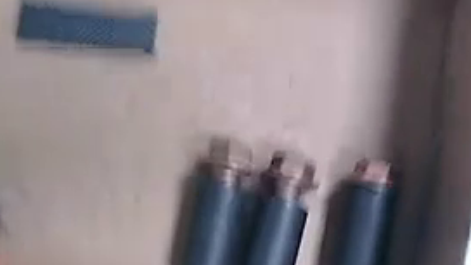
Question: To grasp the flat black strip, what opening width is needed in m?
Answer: 0.016 meters

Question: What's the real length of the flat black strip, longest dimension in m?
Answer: 0.047 meters

